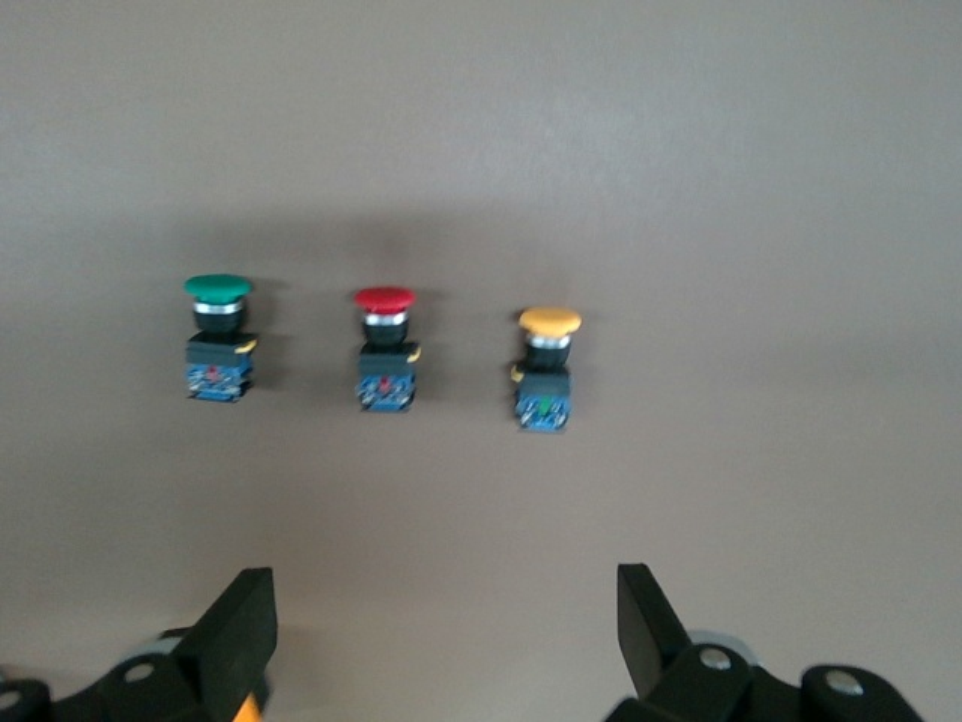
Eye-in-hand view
Relative to the green-capped button at 218,289, is steering to the right a move toward or away from it?
Away from
Which side of the red-capped button at 382,300, left or right in the image, would need padding to protect it from a sideways knock against the yellow cap at 546,322?
Right
Suppose I rotate this shot 90° counterclockwise to make it portrait. Will the red-capped button at 382,300 sit higher or lower in the frame than the yellow cap at 546,322?
Lower
From the camera's own point of view, is the green-capped button at 218,289 toward its right or left?
Left
